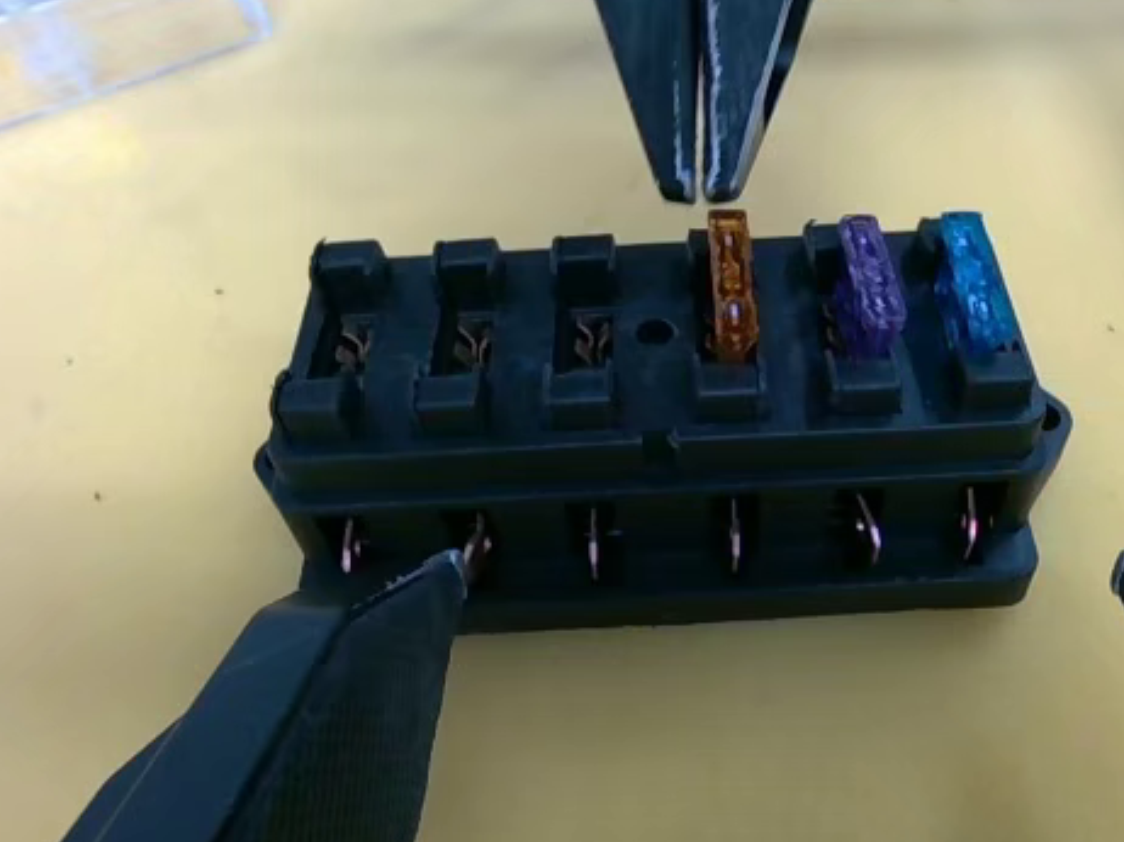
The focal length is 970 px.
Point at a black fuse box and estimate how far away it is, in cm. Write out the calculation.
Location: (536, 400)
Opposite edges: (267, 442), (1065, 410)
Size in pixels = sqrt((1065 - 267)^2 + (442 - 410)^2) = 799 px
Physical size ≈ 9.8 cm
Distance from the camera = focal length * physical size / size in pixels = 970 * 9.8 / 799 = 11.9 cm
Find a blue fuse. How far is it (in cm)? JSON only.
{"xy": [974, 300], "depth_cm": 11.1}
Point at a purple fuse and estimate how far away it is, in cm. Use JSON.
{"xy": [864, 300], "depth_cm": 11.0}
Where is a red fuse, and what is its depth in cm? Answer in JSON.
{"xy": [735, 320], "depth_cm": 11.1}
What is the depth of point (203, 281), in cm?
17.0
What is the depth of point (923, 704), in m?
0.117
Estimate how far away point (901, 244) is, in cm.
12.7
